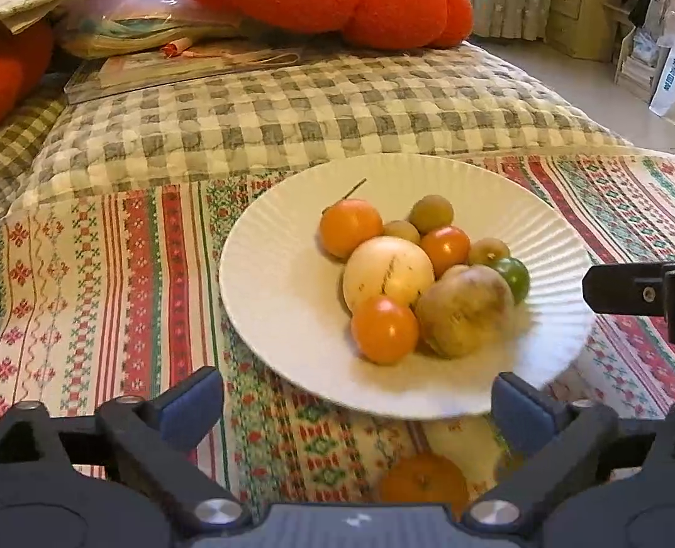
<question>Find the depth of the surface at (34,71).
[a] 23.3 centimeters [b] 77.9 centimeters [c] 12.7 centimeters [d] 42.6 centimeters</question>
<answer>[d] 42.6 centimeters</answer>
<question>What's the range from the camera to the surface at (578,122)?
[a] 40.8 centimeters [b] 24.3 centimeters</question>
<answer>[a] 40.8 centimeters</answer>
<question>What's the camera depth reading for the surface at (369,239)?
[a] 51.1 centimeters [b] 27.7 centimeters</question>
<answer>[b] 27.7 centimeters</answer>
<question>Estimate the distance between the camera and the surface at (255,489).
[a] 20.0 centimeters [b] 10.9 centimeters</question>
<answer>[a] 20.0 centimeters</answer>
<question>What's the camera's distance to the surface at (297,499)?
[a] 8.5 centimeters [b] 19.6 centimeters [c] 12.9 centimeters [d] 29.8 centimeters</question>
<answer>[b] 19.6 centimeters</answer>
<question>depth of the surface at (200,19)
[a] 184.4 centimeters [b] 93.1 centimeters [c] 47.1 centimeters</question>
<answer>[c] 47.1 centimeters</answer>
